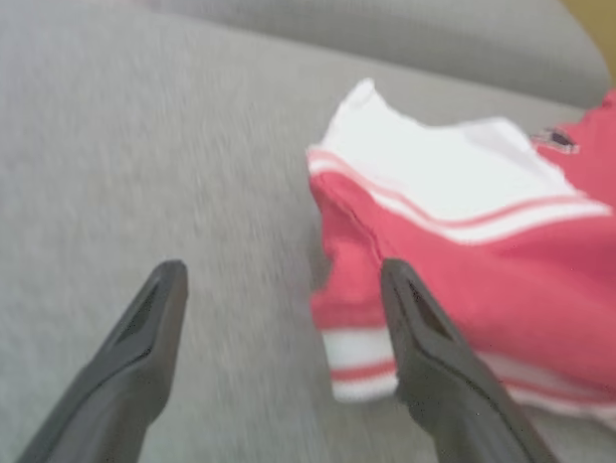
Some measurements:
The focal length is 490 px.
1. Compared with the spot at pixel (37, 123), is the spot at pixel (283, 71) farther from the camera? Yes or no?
yes
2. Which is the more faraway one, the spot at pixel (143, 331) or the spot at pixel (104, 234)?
the spot at pixel (104, 234)
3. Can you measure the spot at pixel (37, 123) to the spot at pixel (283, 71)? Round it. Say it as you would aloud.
sixteen centimetres
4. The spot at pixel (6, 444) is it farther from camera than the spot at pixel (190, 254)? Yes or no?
no
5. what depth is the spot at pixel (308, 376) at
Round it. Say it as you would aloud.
seventeen centimetres
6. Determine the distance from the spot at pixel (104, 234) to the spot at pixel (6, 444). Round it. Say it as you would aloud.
eight centimetres
